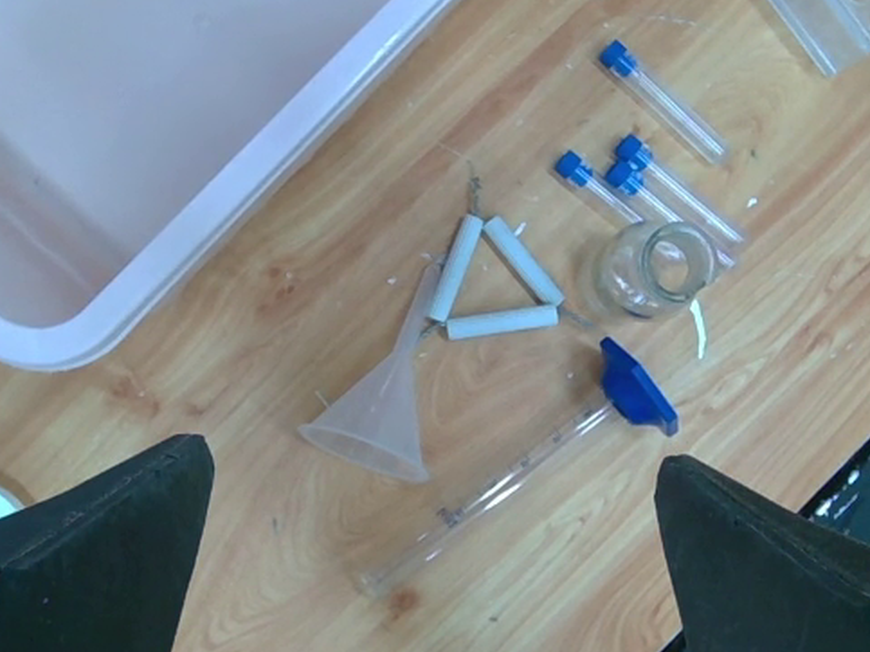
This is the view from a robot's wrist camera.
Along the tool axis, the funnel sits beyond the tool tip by 12 cm.
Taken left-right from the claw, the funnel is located 3 cm left.
